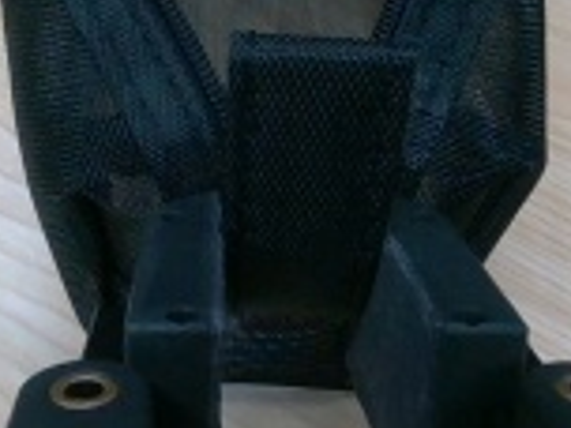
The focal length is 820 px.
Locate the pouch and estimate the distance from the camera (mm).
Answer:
[73,5], 96 mm

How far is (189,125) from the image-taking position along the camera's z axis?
93 mm

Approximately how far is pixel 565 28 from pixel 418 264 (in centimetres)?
15.4

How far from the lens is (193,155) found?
0.094 m

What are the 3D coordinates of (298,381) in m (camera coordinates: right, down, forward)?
(0.002, 0.028, 0.140)

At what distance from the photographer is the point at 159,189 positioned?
95 millimetres

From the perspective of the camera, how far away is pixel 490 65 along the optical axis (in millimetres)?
101

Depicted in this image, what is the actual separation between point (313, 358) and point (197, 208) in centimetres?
4.0

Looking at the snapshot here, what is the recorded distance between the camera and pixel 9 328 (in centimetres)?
15.1

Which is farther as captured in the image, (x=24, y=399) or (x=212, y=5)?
(x=212, y=5)

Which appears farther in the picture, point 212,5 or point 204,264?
point 212,5

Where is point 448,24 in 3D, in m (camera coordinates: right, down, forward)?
(0.019, -0.023, 0.100)

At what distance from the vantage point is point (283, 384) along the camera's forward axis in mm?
140

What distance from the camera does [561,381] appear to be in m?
0.075

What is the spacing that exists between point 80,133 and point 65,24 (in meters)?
0.013

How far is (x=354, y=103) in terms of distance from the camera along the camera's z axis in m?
0.085
